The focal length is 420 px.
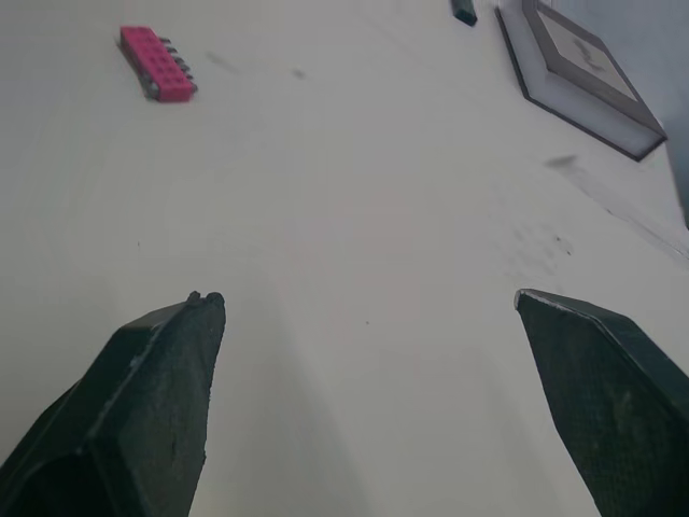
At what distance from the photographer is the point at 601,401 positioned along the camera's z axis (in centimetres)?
7.0

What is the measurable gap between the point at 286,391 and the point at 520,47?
0.50m

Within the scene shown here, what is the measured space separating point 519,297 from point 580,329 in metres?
0.03

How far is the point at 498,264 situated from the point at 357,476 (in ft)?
0.53

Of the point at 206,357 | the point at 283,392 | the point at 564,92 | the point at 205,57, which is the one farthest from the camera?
the point at 564,92

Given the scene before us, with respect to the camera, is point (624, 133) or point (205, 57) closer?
point (205, 57)

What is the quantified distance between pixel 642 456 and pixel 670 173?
598 mm

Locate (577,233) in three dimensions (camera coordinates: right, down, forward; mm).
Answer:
(177, -21, 328)

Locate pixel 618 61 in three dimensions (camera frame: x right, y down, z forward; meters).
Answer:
(0.416, -0.304, 0.651)

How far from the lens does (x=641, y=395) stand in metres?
0.06

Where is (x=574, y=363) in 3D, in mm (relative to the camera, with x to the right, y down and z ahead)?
(42, 19, 78)

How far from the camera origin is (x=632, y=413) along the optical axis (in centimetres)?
6.3

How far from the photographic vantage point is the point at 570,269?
0.954 feet

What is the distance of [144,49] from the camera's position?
22.2 cm

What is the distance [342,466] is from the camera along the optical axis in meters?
0.14

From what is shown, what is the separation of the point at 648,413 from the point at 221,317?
0.277ft

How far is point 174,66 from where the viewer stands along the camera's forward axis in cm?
22.4

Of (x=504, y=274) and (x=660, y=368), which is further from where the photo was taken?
(x=504, y=274)

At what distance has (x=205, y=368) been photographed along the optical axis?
3.46 inches

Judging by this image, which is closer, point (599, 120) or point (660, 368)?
point (660, 368)

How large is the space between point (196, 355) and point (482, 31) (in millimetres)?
585

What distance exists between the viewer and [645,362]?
0.06 metres

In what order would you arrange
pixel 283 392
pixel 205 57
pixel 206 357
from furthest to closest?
pixel 205 57 > pixel 283 392 > pixel 206 357
